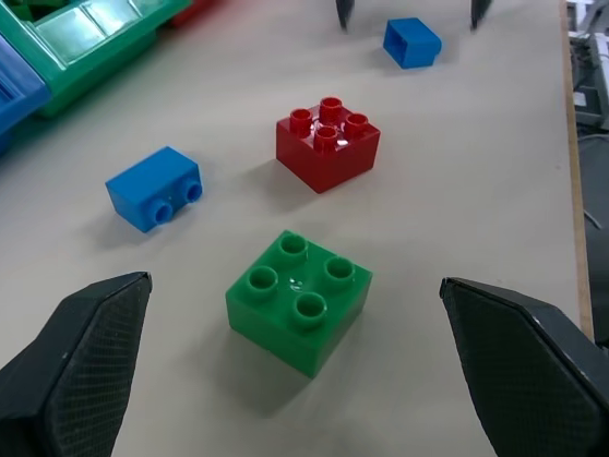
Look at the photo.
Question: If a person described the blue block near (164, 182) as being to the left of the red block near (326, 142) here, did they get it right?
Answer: Yes.

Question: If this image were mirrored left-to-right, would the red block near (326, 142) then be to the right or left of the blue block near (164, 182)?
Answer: Left.

